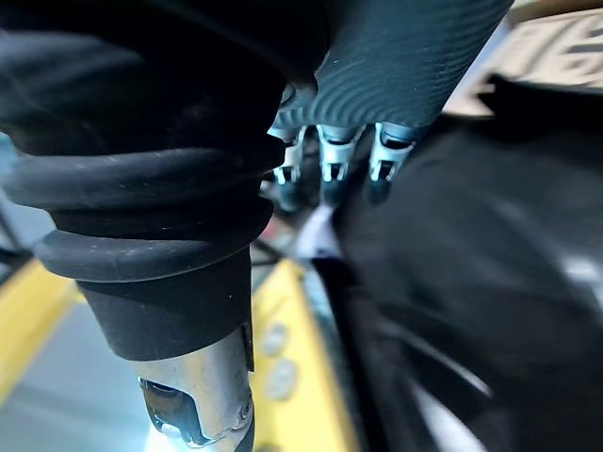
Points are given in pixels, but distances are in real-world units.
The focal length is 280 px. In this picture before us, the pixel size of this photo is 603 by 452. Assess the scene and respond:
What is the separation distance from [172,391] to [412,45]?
9.9cm

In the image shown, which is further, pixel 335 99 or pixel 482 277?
pixel 482 277

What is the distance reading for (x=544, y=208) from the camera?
5.70 inches

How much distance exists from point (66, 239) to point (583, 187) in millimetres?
203

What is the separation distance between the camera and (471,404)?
123 millimetres

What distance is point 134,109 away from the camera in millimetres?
44

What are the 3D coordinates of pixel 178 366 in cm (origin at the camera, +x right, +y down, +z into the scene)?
(-2.8, 3.2, 7.0)

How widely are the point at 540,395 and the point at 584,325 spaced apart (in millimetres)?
33

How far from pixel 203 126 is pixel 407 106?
6.3 centimetres

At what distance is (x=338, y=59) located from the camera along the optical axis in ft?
0.211

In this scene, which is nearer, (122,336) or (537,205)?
(122,336)

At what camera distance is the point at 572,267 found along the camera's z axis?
0.124 metres

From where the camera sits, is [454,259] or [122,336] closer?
[122,336]

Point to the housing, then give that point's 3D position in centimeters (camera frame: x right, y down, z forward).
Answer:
[471, 282], at (9.4, 2.4, 15.1)

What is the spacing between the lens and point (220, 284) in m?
0.066

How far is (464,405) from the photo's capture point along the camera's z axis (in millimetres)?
124

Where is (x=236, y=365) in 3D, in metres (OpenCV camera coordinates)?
(-0.016, 0.036, 0.080)

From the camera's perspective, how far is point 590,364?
105 mm
